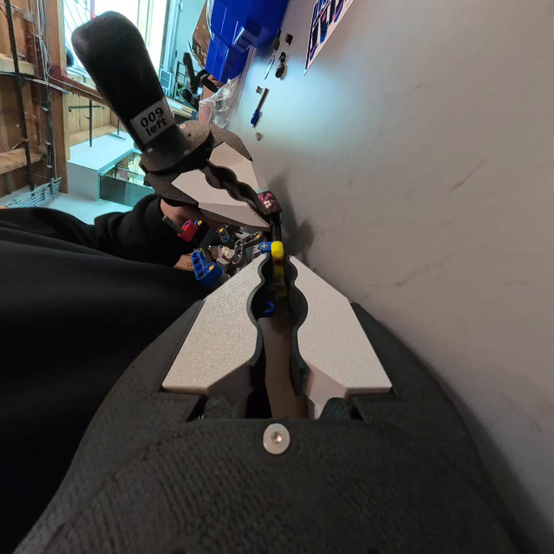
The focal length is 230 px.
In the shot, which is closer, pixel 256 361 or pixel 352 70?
pixel 256 361

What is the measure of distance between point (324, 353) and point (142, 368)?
54 mm

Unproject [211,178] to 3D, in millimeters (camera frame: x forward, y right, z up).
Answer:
(229, -64, 97)

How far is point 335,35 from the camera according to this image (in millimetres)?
192

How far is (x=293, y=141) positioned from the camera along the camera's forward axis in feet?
0.76

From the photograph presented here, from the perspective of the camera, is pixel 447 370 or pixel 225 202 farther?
pixel 225 202

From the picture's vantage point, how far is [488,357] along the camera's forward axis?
6.8cm

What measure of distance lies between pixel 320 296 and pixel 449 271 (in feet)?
0.15

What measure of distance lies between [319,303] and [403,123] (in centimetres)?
9.7

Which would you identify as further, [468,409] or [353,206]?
[353,206]

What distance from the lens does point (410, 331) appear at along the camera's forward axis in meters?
0.09

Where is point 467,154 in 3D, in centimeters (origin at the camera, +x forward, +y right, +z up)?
(8.3, 6.8, 4.4)

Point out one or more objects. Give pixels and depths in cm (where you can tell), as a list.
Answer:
- clear plastic bag (218, 101)
- blue bin (237, 39)
- sticker sheet (323, 30): 21.4 cm
- table (419, 179): 9.8 cm

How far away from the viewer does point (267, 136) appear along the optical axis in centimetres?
31.7

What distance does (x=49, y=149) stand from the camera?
407.1cm

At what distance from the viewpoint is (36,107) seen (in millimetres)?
3775

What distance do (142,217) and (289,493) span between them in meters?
0.38

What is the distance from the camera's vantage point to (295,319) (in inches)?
6.53
